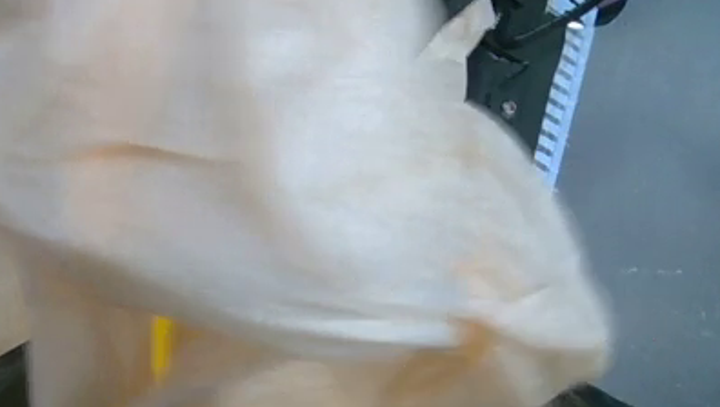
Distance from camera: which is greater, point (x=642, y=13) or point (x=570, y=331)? Point (x=642, y=13) sits farther back.
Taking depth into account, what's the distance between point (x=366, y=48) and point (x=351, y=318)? Looks like 33 millimeters.
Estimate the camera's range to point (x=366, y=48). Approximately 97 millimeters.
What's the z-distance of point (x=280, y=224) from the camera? That's 90 millimeters.
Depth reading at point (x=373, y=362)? Roughly 96 millimeters.
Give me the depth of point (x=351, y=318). It's 91 millimeters away.
